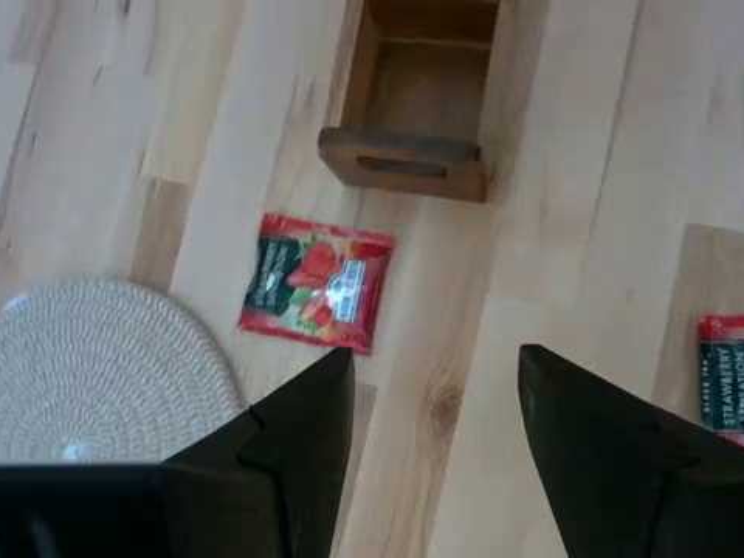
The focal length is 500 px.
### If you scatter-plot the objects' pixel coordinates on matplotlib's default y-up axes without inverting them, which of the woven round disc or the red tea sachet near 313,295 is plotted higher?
The woven round disc.

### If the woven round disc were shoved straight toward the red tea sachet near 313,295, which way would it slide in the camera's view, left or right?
Right.

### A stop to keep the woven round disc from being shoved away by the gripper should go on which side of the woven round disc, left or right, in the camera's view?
Left.

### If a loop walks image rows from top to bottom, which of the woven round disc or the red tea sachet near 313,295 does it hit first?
The red tea sachet.

